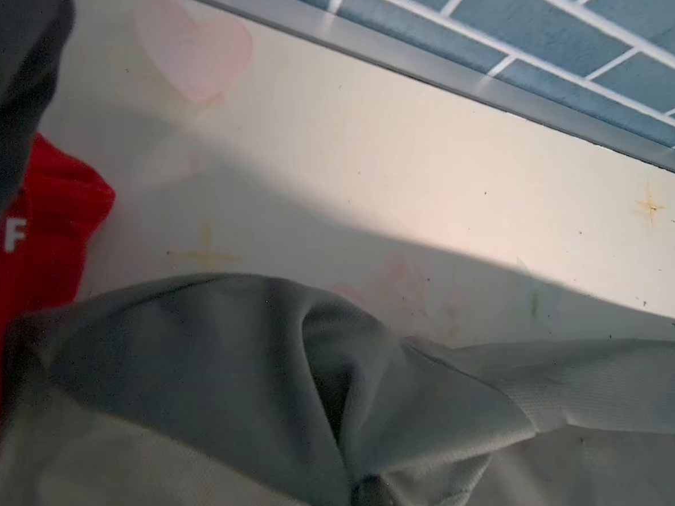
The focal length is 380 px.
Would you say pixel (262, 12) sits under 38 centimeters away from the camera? Yes
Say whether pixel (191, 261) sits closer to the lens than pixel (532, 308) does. Yes
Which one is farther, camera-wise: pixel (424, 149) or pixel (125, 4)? Pixel (424, 149)
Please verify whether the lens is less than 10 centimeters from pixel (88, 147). No
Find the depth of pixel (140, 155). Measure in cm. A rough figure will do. 17 centimeters
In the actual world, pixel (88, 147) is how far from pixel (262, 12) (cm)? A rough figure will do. 11 centimeters
